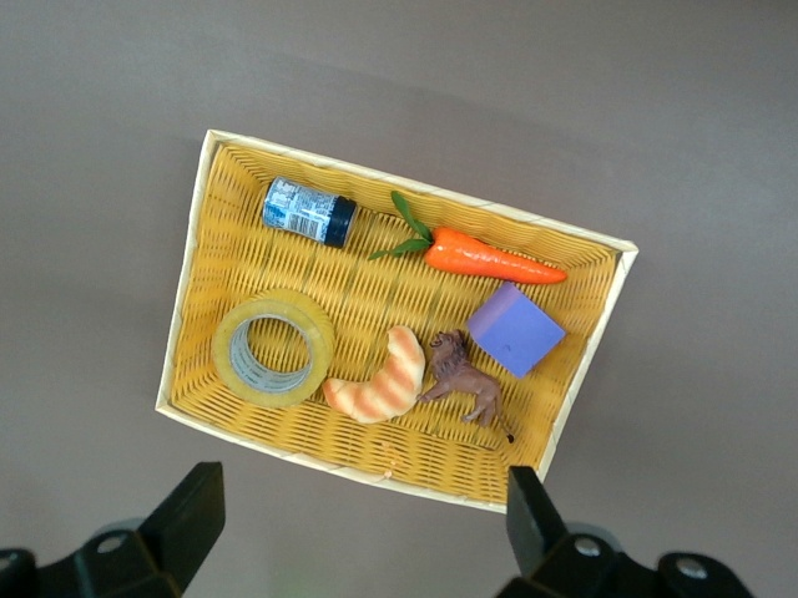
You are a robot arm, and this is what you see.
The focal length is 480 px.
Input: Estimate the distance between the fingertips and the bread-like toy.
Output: 12.8 inches
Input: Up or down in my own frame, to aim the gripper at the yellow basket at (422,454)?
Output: down
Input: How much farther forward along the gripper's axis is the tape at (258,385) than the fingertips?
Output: 12.3 inches
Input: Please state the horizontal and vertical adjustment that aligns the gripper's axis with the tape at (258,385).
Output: left by 5.1 inches and down by 2.4 inches
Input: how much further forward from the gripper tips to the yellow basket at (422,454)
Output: 13.0 inches
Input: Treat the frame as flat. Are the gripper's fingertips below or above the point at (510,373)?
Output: below
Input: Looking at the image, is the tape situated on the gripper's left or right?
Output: left
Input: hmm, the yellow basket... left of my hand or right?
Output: right
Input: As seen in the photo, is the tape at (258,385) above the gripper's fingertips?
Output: yes
